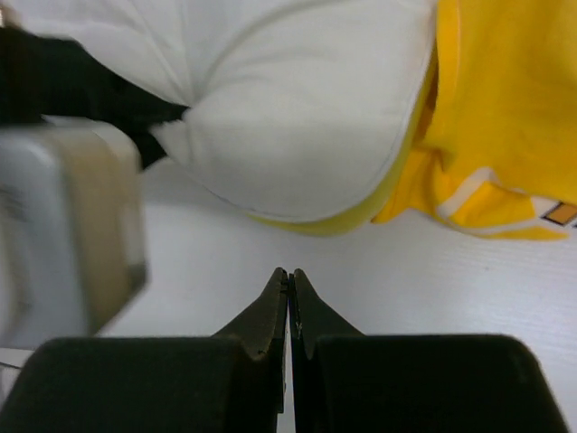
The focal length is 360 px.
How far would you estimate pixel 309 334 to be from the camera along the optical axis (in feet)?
0.258

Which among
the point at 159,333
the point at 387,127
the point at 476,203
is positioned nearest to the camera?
the point at 387,127

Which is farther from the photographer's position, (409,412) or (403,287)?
(403,287)

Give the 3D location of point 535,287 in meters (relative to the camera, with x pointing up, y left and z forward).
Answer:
(-0.045, -0.157, 0.221)

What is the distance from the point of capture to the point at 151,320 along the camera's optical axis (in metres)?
0.331

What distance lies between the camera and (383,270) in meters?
0.252

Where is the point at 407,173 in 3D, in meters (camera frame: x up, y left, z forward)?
(0.026, -0.071, 0.213)

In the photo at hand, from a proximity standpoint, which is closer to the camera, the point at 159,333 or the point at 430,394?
the point at 430,394

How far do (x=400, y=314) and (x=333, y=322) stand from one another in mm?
184

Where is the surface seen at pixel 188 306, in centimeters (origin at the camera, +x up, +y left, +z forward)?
(-8.0, 8.8, 31.4)

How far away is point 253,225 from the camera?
28.0 centimetres

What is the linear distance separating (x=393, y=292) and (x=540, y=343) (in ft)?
0.314

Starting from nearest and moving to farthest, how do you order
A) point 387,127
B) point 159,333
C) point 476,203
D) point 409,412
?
point 409,412 < point 387,127 < point 476,203 < point 159,333

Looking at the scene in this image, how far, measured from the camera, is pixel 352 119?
0.154 meters

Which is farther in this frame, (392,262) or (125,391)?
(392,262)

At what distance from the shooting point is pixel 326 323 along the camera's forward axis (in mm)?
86

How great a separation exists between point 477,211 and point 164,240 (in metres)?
0.245

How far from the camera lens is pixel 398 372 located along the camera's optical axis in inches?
1.24

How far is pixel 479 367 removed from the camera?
0.032 m

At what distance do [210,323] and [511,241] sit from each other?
9.43 inches

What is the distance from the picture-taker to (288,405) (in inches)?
3.40
